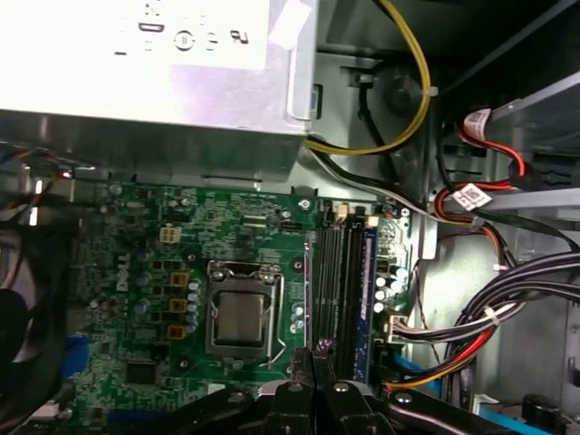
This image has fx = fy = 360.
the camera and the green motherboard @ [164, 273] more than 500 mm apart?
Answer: Nope.
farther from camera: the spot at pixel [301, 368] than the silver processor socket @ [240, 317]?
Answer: Nope.
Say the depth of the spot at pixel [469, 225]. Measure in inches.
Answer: 9.3 in.
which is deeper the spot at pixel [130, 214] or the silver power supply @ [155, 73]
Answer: The spot at pixel [130, 214].
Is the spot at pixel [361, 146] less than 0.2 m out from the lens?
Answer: Nope.
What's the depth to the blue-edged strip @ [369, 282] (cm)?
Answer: 23.1 cm.
